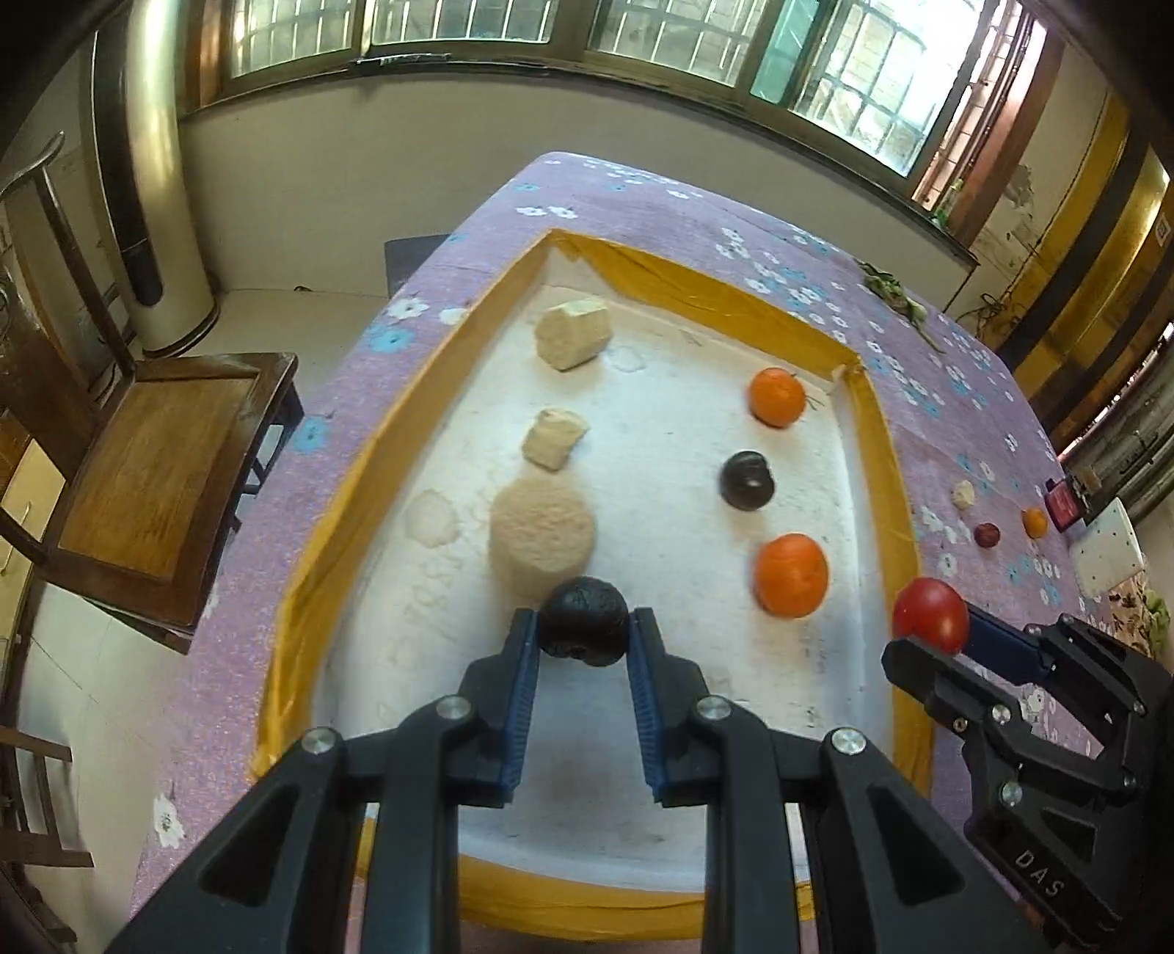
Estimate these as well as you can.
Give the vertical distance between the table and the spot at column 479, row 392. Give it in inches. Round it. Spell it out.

zero inches

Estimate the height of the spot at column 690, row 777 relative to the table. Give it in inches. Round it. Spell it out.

three inches

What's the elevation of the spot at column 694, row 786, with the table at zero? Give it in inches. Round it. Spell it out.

three inches

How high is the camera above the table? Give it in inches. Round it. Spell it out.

six inches

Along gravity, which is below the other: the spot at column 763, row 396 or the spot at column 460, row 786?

the spot at column 763, row 396

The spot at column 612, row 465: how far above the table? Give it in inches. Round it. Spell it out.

zero inches

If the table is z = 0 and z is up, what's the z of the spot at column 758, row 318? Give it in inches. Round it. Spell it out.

one inch

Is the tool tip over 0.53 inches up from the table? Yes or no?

yes

